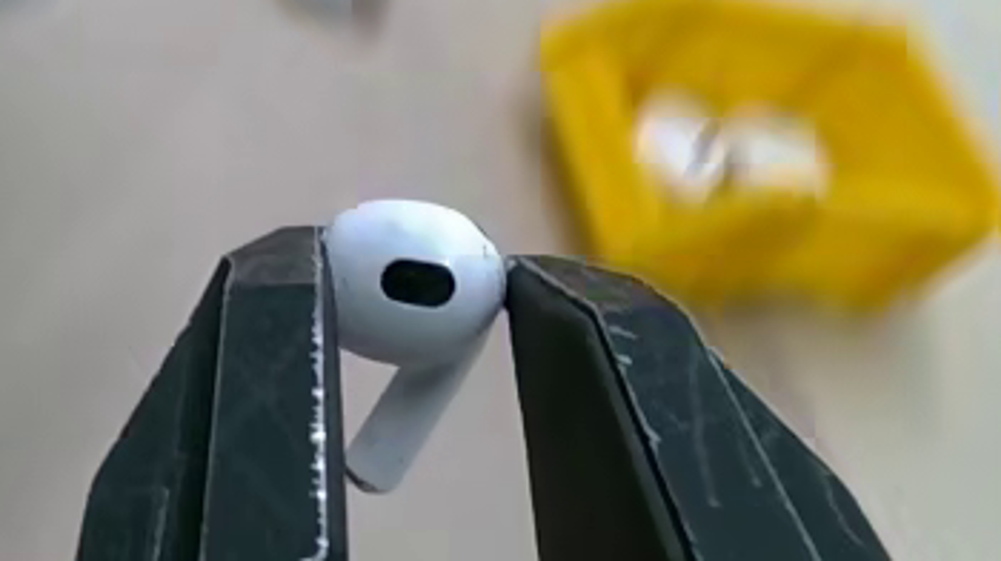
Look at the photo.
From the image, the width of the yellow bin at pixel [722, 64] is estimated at 12.1 cm.
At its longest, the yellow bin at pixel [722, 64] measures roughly 16.9 cm.
